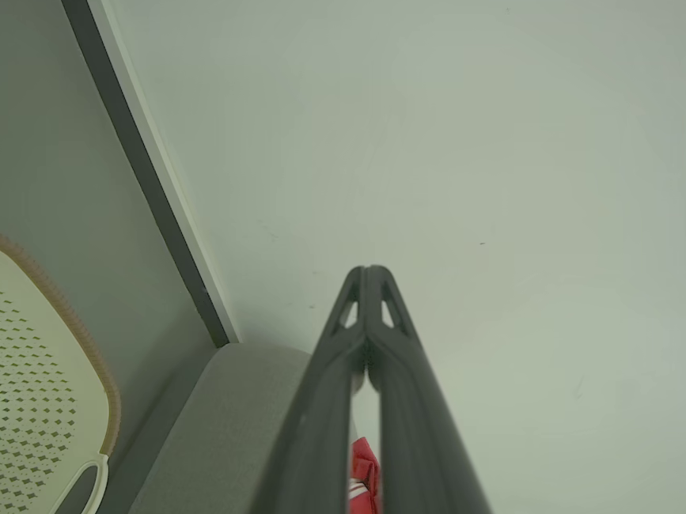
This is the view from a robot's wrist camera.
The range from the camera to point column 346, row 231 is 24 inches.
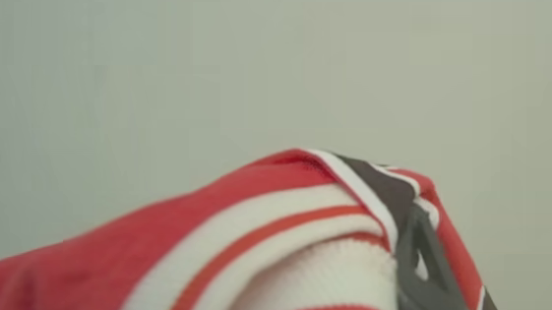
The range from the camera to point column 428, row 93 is 21 inches.
